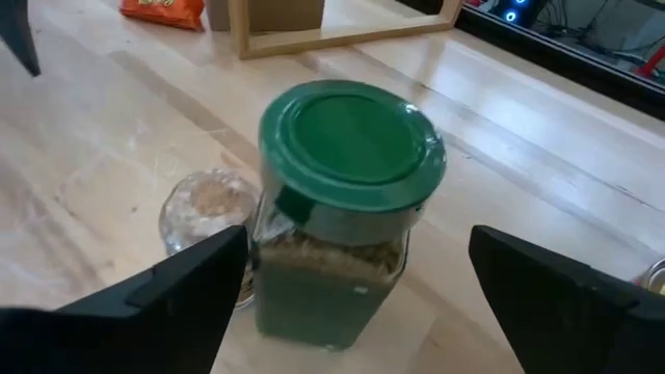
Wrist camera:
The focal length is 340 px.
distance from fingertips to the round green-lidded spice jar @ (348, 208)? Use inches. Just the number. 1.8
